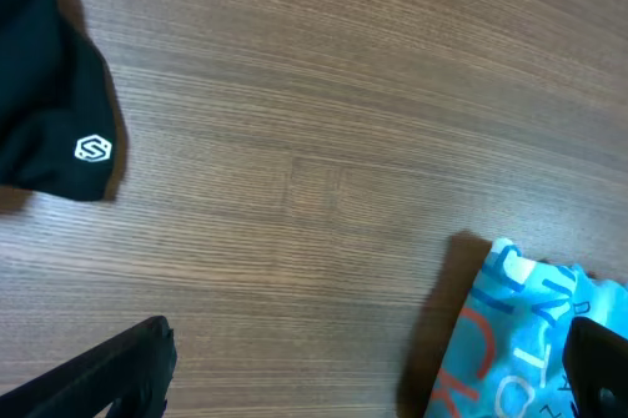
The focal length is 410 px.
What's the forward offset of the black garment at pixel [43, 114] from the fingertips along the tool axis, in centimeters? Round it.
about 16cm
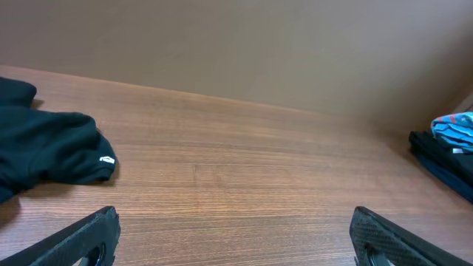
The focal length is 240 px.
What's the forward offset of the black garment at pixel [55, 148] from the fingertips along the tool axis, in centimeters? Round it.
about 17cm
